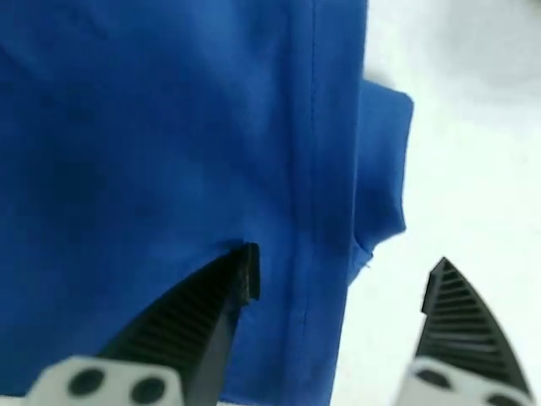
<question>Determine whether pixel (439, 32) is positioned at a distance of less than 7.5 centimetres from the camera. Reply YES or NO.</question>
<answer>NO</answer>
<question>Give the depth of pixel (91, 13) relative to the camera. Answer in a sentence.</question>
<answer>The picture puts pixel (91, 13) at a depth of 10.9 centimetres.</answer>
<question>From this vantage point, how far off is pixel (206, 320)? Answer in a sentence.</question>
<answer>From the lens, pixel (206, 320) is about 9.5 centimetres away.</answer>
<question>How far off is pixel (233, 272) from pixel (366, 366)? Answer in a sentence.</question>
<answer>The estimated distance from pixel (233, 272) to pixel (366, 366) is 11.0 centimetres.</answer>
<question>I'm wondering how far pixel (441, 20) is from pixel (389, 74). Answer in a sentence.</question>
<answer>In the real scene, pixel (389, 74) and pixel (441, 20) are separated by 2.0 centimetres, point to point.</answer>
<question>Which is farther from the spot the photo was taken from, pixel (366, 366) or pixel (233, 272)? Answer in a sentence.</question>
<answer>Out of pixel (366, 366) and pixel (233, 272), the one further from the camera is pixel (366, 366).</answer>
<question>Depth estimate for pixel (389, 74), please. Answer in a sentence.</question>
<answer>Measured from the camera, pixel (389, 74) is 12.0 centimetres away.</answer>
